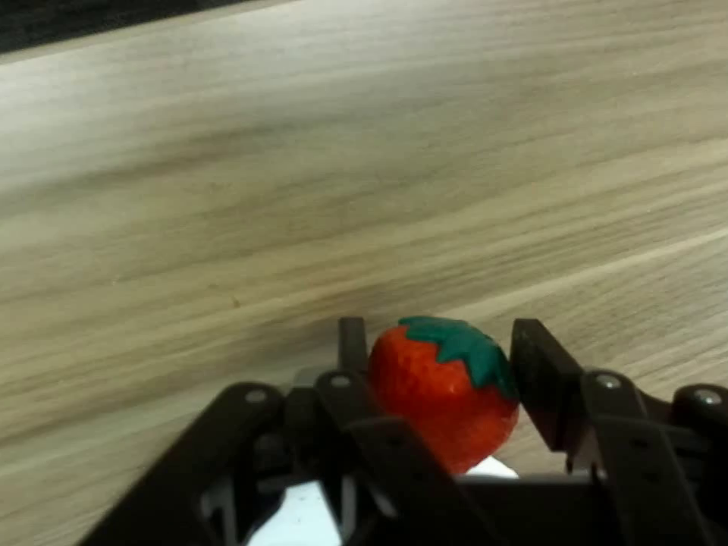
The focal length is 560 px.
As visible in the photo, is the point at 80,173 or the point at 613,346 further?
the point at 613,346

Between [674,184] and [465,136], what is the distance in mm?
99

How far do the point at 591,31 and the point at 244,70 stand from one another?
125 millimetres

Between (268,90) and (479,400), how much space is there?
114mm

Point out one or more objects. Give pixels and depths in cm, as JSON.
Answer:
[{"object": "strawberry toy", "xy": [437, 394], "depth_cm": 14.6}]

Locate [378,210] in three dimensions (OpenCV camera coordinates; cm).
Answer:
(0.5, -2.2, 20.1)

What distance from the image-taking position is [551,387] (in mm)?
140

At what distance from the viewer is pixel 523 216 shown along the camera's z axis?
0.220 metres

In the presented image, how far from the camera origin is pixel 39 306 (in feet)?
0.578

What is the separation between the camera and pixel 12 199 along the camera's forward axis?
165mm

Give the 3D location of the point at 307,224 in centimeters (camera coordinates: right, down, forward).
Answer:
(-2.0, -1.7, 19.5)

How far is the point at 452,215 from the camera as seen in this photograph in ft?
0.690

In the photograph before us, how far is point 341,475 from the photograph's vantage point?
106 mm

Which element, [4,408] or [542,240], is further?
[542,240]

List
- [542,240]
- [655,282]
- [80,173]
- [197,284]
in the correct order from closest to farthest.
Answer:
[80,173] < [197,284] < [542,240] < [655,282]

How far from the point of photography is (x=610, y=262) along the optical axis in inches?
9.41

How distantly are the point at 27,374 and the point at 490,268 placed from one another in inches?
6.74

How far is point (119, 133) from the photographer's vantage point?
168 millimetres
